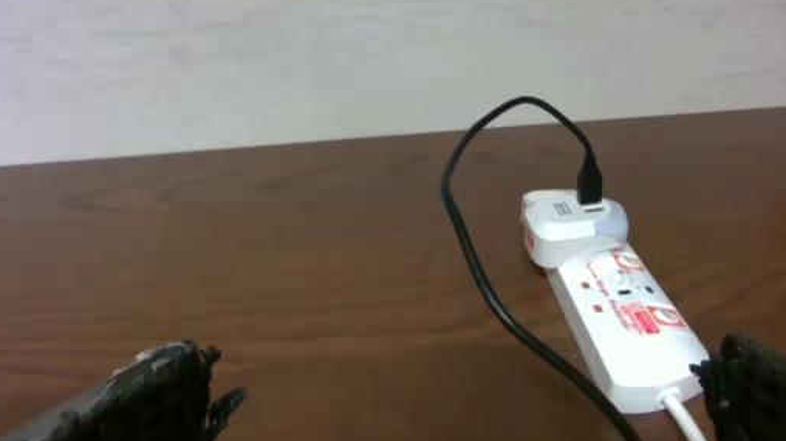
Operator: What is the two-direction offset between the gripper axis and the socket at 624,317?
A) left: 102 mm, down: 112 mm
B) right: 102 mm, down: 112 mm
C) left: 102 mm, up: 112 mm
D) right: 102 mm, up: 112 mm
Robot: B
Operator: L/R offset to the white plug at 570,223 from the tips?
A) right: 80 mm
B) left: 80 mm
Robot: A
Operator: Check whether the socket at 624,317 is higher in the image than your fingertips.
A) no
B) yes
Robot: B
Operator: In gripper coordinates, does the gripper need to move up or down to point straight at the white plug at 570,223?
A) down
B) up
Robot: A
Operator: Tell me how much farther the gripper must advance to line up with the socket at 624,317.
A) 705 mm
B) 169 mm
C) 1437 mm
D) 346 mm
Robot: B
